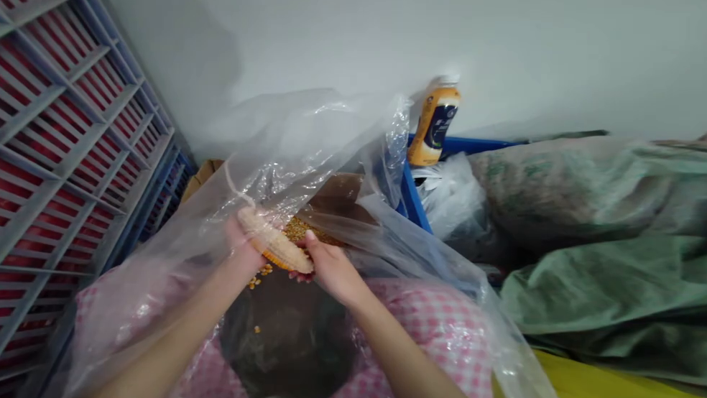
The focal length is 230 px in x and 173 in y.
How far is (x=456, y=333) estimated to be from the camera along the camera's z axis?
0.916 ft

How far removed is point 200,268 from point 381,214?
0.310m

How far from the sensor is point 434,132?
51.7cm

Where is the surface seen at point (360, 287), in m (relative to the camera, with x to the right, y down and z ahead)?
(0.006, 0.126, 0.248)

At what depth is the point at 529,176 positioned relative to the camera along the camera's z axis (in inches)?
20.47

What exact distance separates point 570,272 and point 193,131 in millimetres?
797

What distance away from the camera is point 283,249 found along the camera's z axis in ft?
0.847

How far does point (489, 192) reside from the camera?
573mm

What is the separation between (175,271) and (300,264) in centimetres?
14.7

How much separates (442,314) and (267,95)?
0.570 m

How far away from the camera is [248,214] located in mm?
264

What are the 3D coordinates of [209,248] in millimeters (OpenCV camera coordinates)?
(-166, 76, 228)

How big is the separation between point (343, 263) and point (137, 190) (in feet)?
1.190

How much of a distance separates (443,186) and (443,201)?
4.5cm

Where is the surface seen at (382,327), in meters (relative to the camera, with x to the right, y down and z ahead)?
(0.027, 0.173, 0.235)

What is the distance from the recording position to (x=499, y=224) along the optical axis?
58.6cm

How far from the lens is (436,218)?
0.524 meters

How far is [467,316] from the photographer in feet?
0.953
